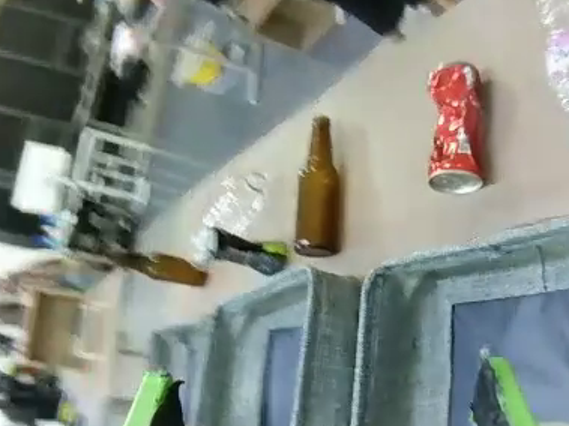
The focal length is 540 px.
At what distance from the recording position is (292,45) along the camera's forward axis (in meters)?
2.821

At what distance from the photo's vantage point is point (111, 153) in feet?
16.223

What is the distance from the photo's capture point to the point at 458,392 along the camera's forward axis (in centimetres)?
45.3

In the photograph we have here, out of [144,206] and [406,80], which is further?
[144,206]

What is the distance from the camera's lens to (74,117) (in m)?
4.873

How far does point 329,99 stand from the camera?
0.799 metres

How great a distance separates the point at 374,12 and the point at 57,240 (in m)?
4.355

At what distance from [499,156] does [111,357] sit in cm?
214.3

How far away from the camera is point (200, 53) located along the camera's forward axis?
139.50 inches

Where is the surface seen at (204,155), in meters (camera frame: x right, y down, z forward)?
(-0.588, -0.427, 3.976)

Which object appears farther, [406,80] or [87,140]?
[87,140]

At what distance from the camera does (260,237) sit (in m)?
0.892

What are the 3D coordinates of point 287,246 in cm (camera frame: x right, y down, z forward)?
(0.4, 5.0, 80.5)

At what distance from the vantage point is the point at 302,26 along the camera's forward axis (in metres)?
2.753

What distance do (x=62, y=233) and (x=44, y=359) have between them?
9.229ft

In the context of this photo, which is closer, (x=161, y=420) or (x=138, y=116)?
(x=161, y=420)

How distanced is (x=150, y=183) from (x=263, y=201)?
448.8 centimetres

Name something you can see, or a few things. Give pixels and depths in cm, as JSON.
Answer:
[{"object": "basket", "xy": [389, 357], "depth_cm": 48.0}, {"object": "red can", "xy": [457, 129], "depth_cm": 49.3}]
